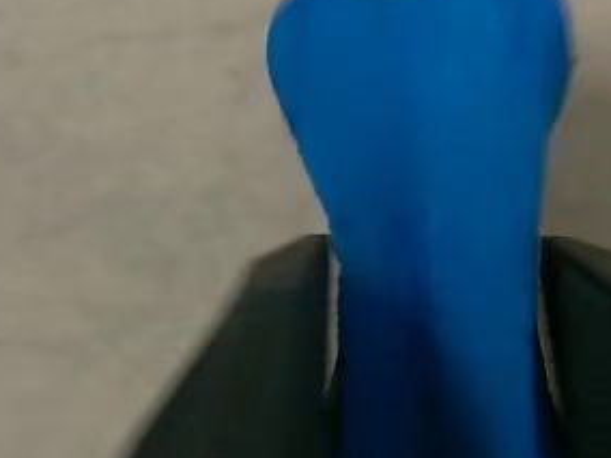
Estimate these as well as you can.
- What's the camera's distance to the spot at (252, 179) in millimeters? Just the number.
= 136
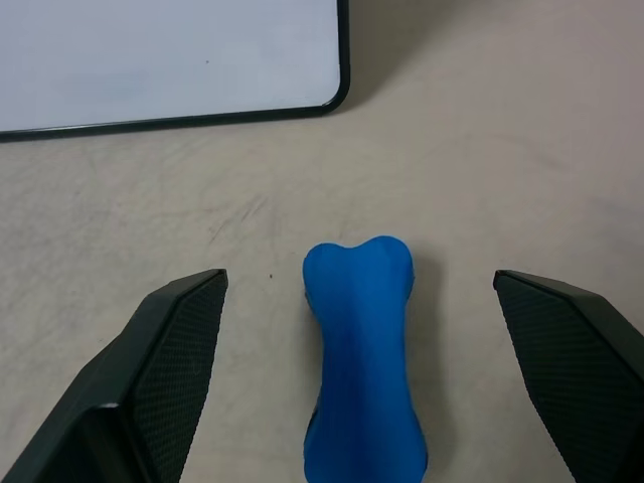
- What's the camera's distance to the spot at (522, 161) in millimeters? Just the number.
= 163
